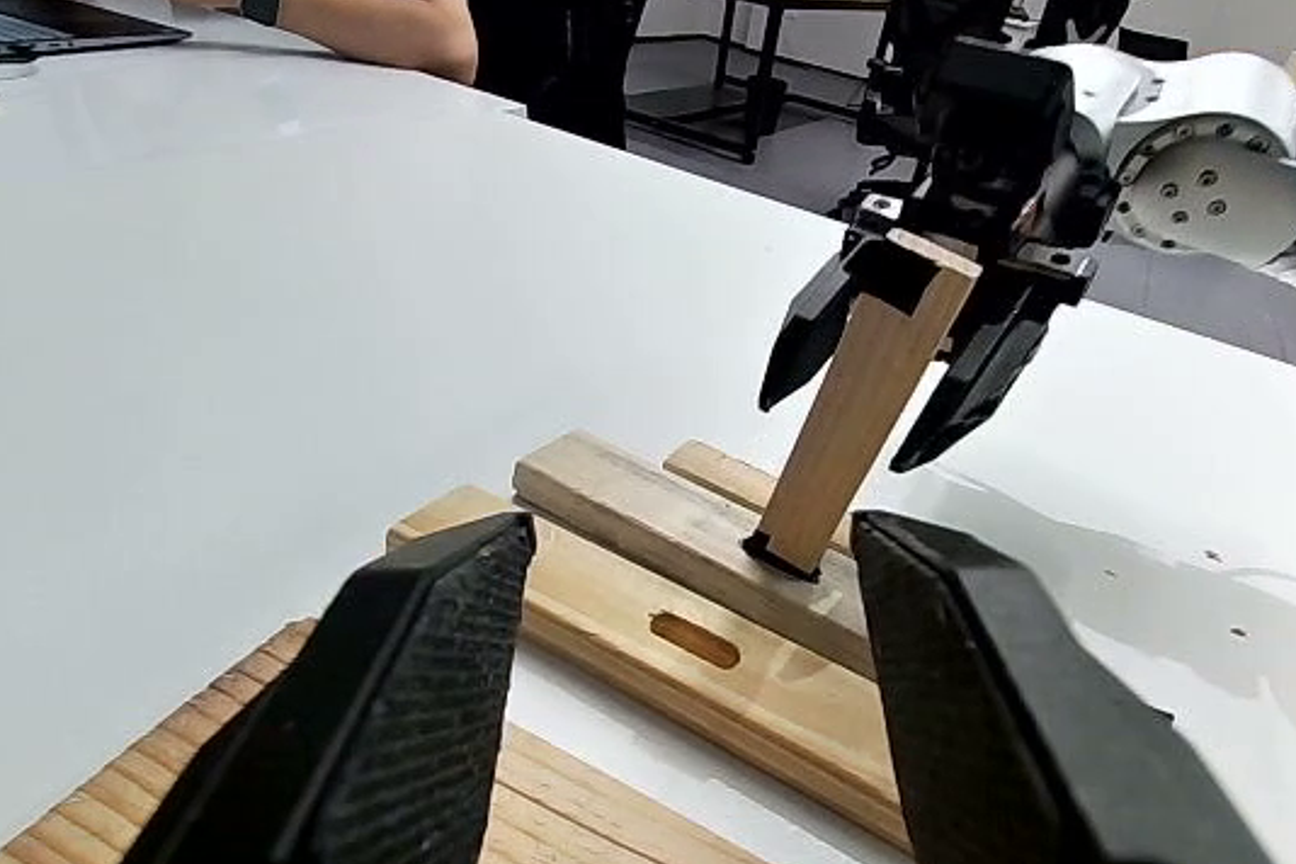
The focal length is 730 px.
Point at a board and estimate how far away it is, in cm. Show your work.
Position in the image: (741, 688)
Edges: (696, 731), (756, 625)
Size in the image = √((756 − 696)² + (731 − 625)²) = 122 px
Physical size ≈ 3.9 cm
Depth = focal length × physical size ÷ size in the image = 730 × 3.9 ÷ 122 = 23.3 cm
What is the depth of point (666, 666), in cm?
22.5
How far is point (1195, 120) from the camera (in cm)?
26.2
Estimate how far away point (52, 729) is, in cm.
20.0
